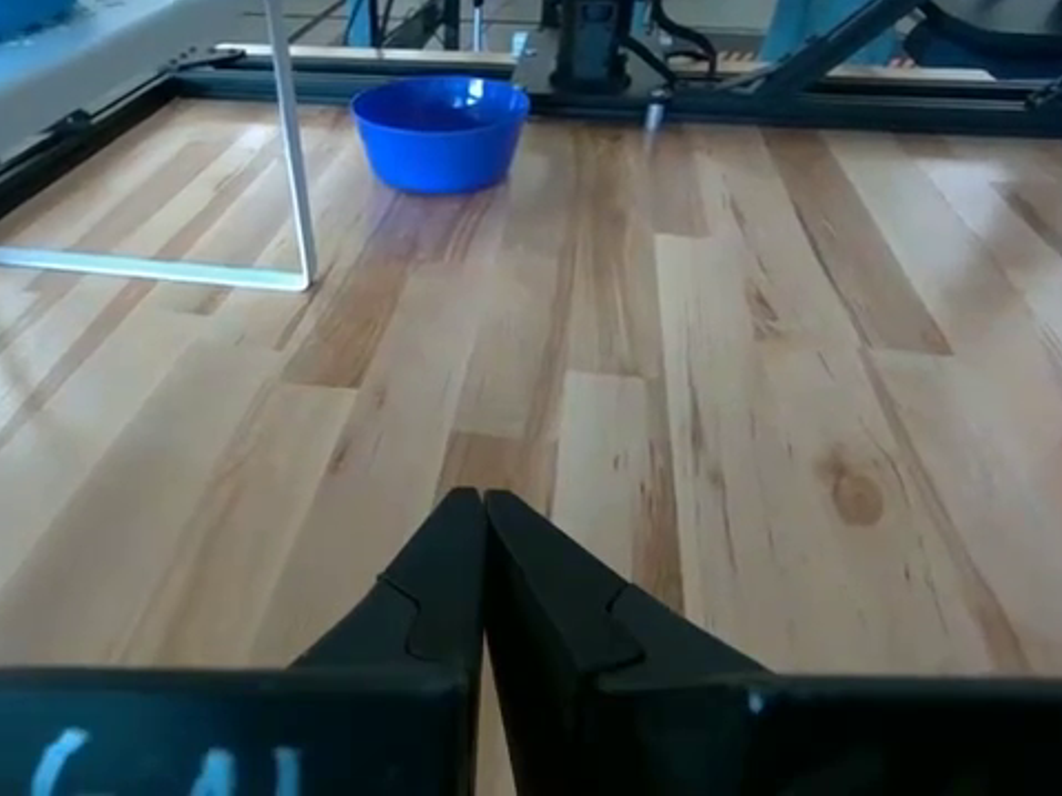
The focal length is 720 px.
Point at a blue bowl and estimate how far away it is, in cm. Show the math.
Location: (424, 145)
Opposite edges: (362, 135), (517, 135)
Size in pixels = 517 - 362 = 155 px
Real size ~ 10.1 cm
Distance = focal length * real size / size in pixels = 720 * 10.1 / 155 = 46.9 cm
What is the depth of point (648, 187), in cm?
48.2
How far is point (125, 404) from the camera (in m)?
0.317
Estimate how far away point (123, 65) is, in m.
0.204
